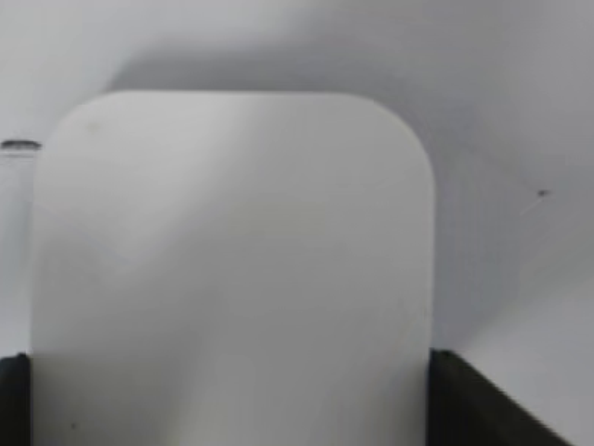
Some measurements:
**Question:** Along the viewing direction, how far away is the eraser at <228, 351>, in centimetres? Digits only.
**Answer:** 11.2

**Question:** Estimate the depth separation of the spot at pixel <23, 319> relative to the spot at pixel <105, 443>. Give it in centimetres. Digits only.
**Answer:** 3.9

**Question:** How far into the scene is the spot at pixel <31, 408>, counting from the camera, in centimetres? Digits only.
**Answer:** 10.7

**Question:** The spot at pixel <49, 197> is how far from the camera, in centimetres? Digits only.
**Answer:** 11.3

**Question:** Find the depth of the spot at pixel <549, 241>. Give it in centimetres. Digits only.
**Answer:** 15.6

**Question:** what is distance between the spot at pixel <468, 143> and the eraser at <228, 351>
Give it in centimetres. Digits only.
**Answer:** 6.9

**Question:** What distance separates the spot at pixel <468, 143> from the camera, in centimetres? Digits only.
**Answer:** 15.2

